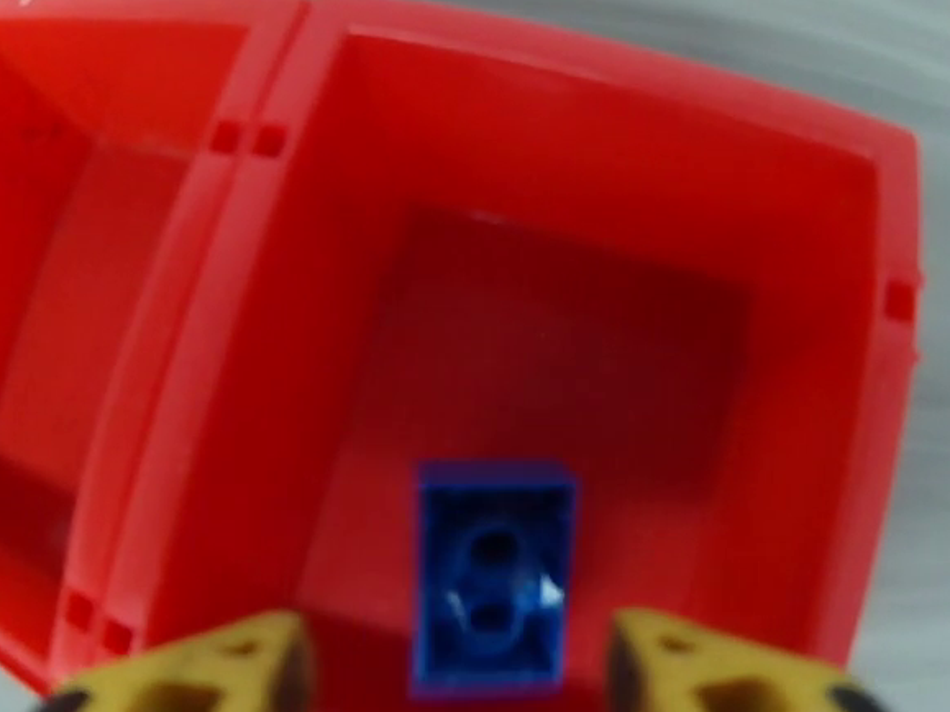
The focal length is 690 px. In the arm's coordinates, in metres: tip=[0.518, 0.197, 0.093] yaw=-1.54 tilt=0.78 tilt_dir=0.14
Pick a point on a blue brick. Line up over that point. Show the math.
Blue brick: pixel (493, 575)
Spot straight below the gripper: (502, 602)
Gap right in the image ~ -0.002 m
Gap up in the image ~ 0.006 m
Image right, in the arm's axes = (cos(yaw), sin(yaw)) = (cos(-1.54), sin(-1.54)) = (0.031, -1.000)
Image up, in the arm's axes = (-sin(yaw), cos(yaw)) = (1.000, 0.031)
Move = gap right * image right + gap up * image up = -0.002 * (0.031, -1.000) + 0.006 * (1.000, 0.031) = (0.006, 0.002) m
Target = tip + move = (0.518, 0.197) + (0.006, 0.002) = (0.524, 0.199) m
Distance to move = sqrt(0.006**2 + 0.002**2) = 0.006 m
Lined up already (within 0.02 m)? 0.006 < 0.02, so yes
